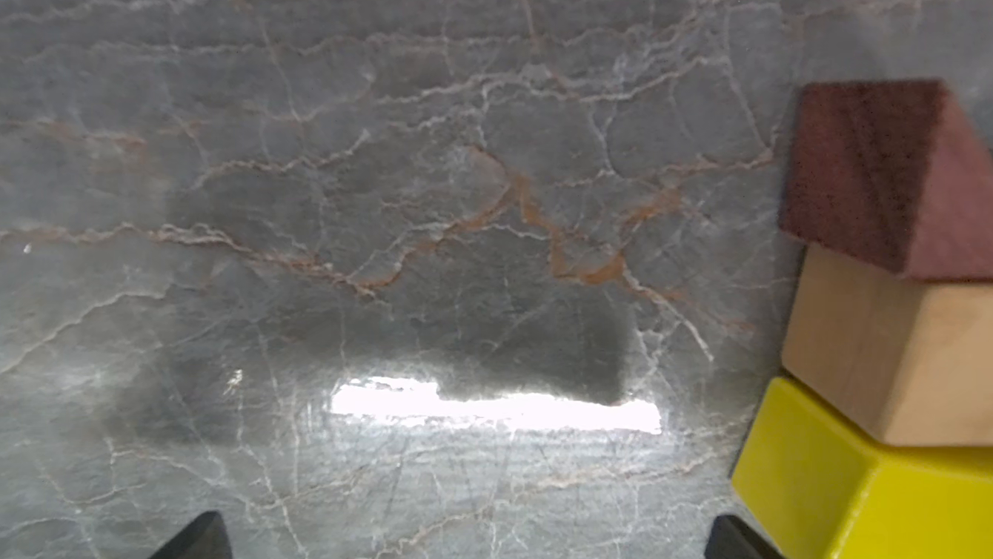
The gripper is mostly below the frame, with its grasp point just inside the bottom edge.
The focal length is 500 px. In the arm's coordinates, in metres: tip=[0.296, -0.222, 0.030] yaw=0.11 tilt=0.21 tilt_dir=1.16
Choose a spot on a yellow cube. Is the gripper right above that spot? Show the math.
Yellow cube: at (976, 528)
Spot straight below the gripper: (452, 463)
Offset right in the image ≈ 0.095 m
Offset up in the image ≈ 0.004 m
Image right, in the arm's axes = (cos(yaw), sin(yaw)) = (cos(0.11), sin(0.11)) = (0.994, 0.110)
Image up, in the arm's axes = (-sin(yaw), cos(yaw)) = (-0.110, 0.994)
Move = offset right × image right + offset up × image up = 0.095 × (0.994, 0.110) + 0.004 × (-0.110, 0.994) = (0.094, 0.014) m
Goal = tip + move = (0.296, -0.222) + (0.094, 0.014) = (0.390, -0.208) m
Distance to move = √(0.094² + 0.014²) = 0.095 m
Lined up (within 0.02 m)? 0.095 ≥ 0.02, so no
